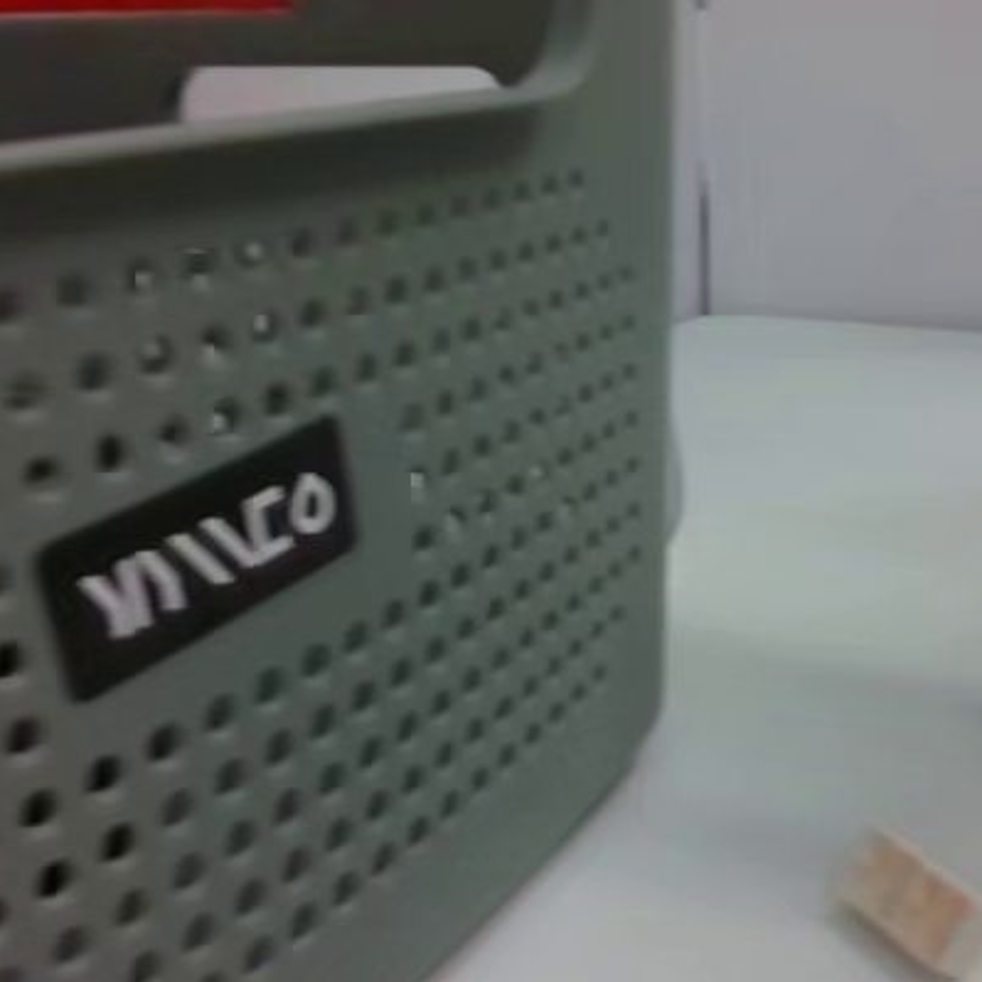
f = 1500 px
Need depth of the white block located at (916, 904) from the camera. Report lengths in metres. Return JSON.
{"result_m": 0.289}
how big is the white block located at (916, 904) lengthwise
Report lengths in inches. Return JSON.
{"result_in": 1.2}
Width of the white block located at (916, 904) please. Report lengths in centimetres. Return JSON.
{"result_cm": 1.7}
